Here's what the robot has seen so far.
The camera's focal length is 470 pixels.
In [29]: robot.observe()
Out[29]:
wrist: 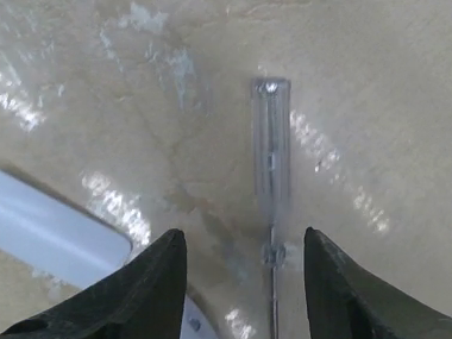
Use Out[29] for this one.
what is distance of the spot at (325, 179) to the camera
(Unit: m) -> Approximately 0.178 metres
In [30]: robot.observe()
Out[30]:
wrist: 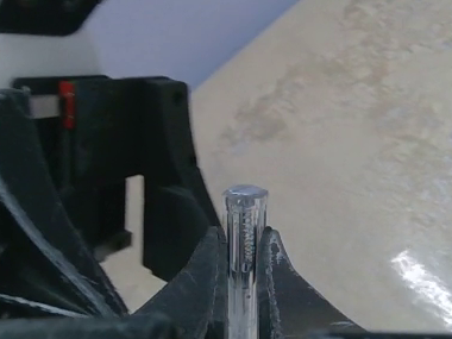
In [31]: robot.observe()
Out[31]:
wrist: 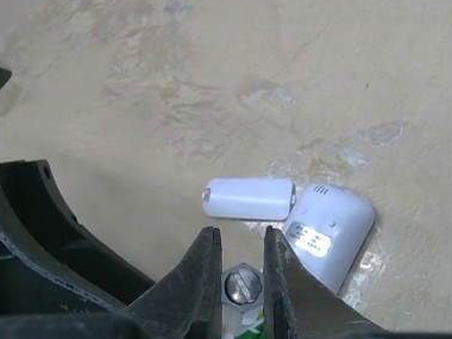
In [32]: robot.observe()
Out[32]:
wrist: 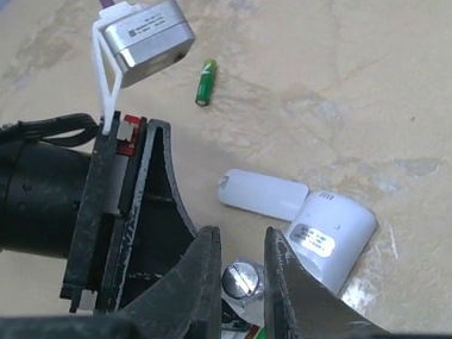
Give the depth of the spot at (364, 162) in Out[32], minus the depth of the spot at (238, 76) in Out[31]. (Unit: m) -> -0.055 metres
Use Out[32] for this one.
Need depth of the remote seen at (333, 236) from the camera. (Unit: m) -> Approximately 0.259 metres
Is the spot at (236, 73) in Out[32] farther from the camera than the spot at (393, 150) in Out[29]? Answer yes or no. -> Yes
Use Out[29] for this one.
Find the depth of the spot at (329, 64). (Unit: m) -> Approximately 0.170 metres
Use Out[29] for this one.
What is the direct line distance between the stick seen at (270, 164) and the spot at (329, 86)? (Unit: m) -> Approximately 0.036 metres
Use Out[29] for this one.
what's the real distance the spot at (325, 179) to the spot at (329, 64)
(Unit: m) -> Approximately 0.043 metres
